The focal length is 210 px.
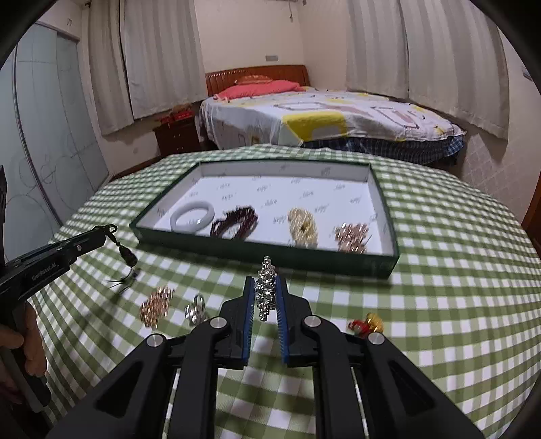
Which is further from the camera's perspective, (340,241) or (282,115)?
(282,115)

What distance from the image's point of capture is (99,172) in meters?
1.75

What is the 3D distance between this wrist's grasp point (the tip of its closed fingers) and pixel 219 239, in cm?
9.1

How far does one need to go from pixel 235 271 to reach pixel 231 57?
2742mm

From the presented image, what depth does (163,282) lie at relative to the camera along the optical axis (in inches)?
8.25

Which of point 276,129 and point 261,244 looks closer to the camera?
point 261,244

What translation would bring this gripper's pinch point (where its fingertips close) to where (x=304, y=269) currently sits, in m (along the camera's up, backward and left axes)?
(-0.001, -0.071, -0.039)

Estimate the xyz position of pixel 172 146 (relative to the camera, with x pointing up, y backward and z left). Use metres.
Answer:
(0.909, -1.925, 0.969)

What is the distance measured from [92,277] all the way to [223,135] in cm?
124.3

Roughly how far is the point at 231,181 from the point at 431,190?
1.259 ft

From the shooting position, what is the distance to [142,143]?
80.42 inches

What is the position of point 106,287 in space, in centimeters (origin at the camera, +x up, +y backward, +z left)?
(-7.4, -20.9, 20.8)

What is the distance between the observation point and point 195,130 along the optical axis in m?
1.93

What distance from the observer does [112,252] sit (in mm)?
262

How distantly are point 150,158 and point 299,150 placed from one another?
236.8 centimetres

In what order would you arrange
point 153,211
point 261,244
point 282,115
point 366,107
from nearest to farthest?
point 261,244, point 153,211, point 282,115, point 366,107

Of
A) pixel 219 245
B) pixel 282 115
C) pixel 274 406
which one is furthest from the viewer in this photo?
pixel 282 115

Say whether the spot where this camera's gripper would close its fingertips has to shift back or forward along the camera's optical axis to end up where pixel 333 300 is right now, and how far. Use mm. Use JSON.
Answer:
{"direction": "forward", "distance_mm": 43}

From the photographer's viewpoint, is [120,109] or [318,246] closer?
[318,246]

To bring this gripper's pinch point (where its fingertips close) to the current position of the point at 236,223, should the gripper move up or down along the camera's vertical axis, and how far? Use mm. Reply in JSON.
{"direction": "up", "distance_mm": 47}

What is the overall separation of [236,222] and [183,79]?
2.41m

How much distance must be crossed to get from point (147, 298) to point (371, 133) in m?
0.79

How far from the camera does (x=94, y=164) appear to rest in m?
1.63

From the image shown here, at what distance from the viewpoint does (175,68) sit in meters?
1.61

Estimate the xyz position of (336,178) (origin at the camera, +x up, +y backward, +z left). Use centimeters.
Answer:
(9.2, -33.3, -12.5)

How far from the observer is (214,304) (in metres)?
0.18

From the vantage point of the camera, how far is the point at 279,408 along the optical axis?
0.349 feet
